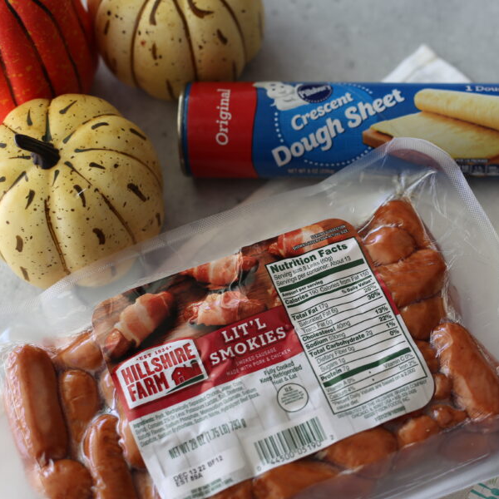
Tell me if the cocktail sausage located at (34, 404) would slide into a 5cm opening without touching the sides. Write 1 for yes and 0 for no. 1
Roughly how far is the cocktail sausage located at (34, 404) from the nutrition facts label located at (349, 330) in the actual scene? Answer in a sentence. In the real scene, the cocktail sausage located at (34, 404) and the nutrition facts label located at (349, 330) are separated by 13.6cm, point to point.
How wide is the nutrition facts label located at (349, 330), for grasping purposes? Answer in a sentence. The estimated width of the nutrition facts label located at (349, 330) is 4.2cm.
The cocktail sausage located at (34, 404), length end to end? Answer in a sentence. The actual length of the cocktail sausage located at (34, 404) is close to 5.0cm.
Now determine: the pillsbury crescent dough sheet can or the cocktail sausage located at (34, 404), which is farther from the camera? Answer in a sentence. Between the pillsbury crescent dough sheet can and the cocktail sausage located at (34, 404), the object deeper in the scene is the pillsbury crescent dough sheet can.
